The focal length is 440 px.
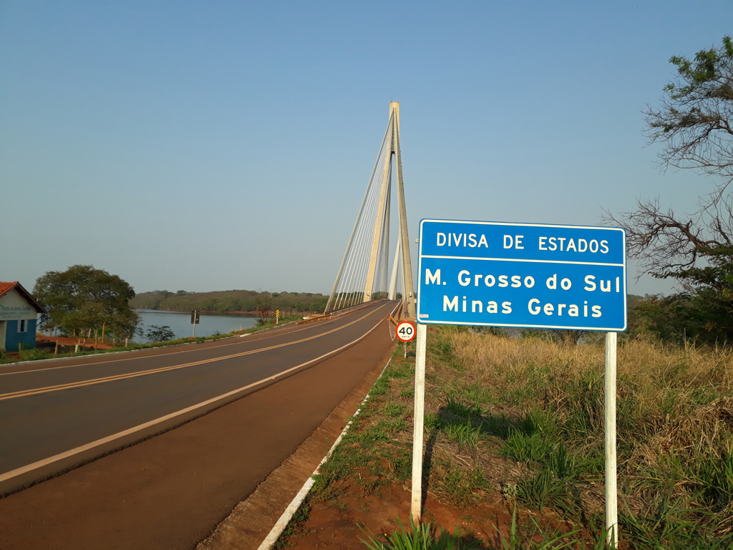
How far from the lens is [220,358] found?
647 inches

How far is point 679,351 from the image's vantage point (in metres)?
9.30

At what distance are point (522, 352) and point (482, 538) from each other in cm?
1002

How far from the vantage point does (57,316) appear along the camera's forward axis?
4125 centimetres

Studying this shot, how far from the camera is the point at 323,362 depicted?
631 inches

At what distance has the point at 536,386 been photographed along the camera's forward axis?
8.59m

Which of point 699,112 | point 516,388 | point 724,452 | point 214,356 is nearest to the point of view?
point 724,452

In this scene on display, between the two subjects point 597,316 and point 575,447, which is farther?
point 575,447

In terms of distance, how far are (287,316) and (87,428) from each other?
42925 mm

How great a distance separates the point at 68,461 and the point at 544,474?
5489 millimetres

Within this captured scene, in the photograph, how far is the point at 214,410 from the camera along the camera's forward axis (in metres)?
8.26

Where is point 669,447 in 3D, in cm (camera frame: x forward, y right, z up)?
(514, 354, -201)

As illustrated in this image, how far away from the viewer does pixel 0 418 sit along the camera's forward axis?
7.09m

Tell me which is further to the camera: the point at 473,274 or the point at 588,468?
the point at 588,468

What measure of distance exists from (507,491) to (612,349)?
5.90 feet

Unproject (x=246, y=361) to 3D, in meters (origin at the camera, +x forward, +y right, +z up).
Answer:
(15.70, -4.28, -3.08)

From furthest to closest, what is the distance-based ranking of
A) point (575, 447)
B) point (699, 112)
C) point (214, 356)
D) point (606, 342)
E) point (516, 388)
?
point (214, 356), point (699, 112), point (516, 388), point (575, 447), point (606, 342)

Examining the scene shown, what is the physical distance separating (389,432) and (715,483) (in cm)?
382

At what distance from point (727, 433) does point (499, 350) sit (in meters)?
9.56

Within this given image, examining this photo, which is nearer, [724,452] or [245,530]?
[245,530]

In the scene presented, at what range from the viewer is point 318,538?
146 inches

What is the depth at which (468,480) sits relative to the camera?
472cm

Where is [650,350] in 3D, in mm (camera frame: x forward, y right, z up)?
(9633, 6212, -1653)
